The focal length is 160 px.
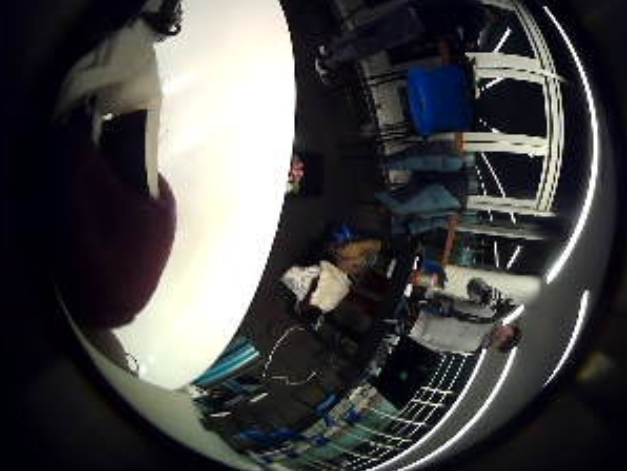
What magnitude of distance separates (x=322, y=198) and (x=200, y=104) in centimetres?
125.6

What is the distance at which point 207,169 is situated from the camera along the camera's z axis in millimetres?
164

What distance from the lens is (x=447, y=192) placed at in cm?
78.9

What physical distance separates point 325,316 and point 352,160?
157.1 cm

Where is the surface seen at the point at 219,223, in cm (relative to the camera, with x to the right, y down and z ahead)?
(-12.6, -1.0, 19.7)

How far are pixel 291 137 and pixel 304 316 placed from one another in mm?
1308

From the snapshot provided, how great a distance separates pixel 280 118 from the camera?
19.9 centimetres

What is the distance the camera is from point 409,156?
2.852 ft

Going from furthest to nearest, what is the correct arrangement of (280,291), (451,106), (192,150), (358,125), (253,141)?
(358,125), (280,291), (451,106), (253,141), (192,150)

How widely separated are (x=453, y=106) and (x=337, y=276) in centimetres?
143.7

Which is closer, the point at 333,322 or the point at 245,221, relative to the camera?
the point at 245,221

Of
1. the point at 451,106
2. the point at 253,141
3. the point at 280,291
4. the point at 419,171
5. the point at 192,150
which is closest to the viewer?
the point at 192,150

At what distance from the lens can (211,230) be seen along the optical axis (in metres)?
0.192

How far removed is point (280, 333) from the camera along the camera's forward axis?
141.5 centimetres

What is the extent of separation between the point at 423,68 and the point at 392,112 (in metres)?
0.765

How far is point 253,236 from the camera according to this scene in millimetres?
235

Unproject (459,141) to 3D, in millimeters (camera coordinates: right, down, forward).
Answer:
(1248, -707, 820)

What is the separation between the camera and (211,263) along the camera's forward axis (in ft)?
0.670

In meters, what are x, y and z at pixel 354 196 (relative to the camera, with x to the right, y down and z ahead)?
(0.452, -0.417, 1.655)

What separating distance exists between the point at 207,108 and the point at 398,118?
7.857 feet

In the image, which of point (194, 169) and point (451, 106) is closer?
point (194, 169)

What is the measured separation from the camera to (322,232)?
1443mm

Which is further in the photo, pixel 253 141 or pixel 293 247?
pixel 293 247
